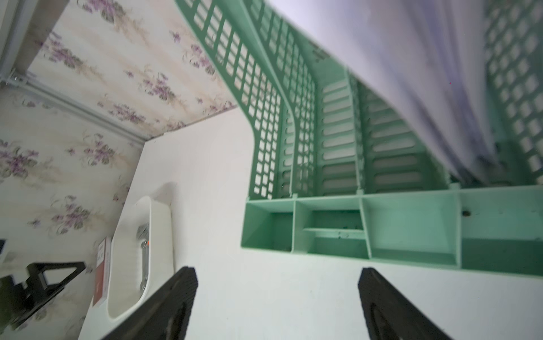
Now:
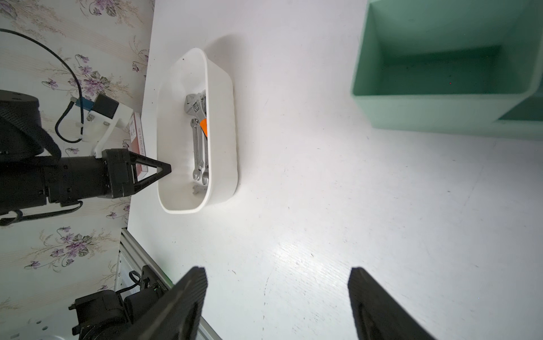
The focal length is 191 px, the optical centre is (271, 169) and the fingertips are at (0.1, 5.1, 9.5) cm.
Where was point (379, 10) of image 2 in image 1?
[255, 205]
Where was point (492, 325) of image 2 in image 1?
out of view
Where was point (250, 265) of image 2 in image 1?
out of view
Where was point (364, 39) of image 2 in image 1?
[247, 220]
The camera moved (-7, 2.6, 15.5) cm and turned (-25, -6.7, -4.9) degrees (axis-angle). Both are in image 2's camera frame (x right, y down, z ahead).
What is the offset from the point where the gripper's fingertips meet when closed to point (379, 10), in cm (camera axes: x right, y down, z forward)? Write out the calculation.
Match in image 1: (255, 205)
Lens distortion: small, but non-square pixels can throw off triangulation
Depth by eye ≈ 13.6 cm
Right of the camera ≈ 7.8 cm
Down from the camera ≈ -10.6 cm
Offset = (right, down, depth) - fingertips = (7.8, -10.6, 13.6) - (0.1, 5.1, 9.5) = (7.7, -15.7, 4.1) cm
Between the fingers? no
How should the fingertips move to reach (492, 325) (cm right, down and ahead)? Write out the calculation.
Match in image 1: out of view, so can't triangulate
Depth by eye ≈ 14.8 cm
Right of the camera ≈ 17.3 cm
Down from the camera ≈ 11.4 cm
Offset = (right, down, depth) - fingertips = (17.3, 11.4, 14.8) - (0.1, 5.1, 9.5) = (17.2, 6.3, 5.3) cm
Between the fingers? no
